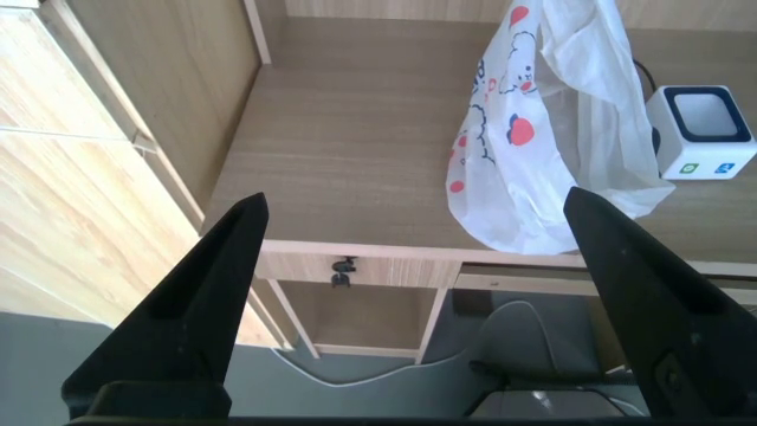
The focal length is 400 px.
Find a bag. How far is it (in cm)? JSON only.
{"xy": [513, 142], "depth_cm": 38.2}
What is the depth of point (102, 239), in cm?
58.6
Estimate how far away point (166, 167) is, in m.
0.447
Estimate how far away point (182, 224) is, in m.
0.518
